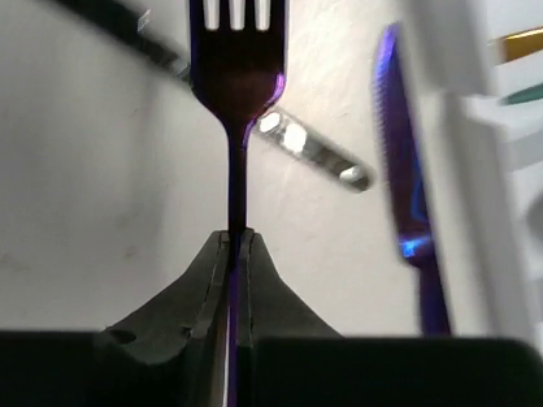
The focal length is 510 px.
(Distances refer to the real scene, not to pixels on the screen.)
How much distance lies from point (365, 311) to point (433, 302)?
3.7 centimetres

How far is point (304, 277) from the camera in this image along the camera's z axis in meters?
0.256

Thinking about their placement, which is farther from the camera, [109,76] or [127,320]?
[109,76]

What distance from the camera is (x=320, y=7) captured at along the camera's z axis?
0.222 meters

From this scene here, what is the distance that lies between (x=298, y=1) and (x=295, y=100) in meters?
0.043

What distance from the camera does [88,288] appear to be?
0.239 metres

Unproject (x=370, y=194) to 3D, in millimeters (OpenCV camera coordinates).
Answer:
(48, -5, 250)

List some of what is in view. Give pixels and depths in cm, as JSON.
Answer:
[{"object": "iridescent purple fork", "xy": [238, 74], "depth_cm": 12.4}]

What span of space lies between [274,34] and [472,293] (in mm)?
207

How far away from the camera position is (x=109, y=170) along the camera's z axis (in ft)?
0.740

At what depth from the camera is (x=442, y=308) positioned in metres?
0.274

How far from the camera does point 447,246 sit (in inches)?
10.43

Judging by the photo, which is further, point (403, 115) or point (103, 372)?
point (403, 115)

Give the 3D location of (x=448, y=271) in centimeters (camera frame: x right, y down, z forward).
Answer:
(9.3, 3.5, 26.9)

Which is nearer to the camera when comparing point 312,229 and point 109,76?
point 109,76

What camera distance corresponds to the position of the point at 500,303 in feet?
0.894

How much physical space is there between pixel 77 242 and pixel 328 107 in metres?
0.131

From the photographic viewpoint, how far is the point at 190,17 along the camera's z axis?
12.2 centimetres
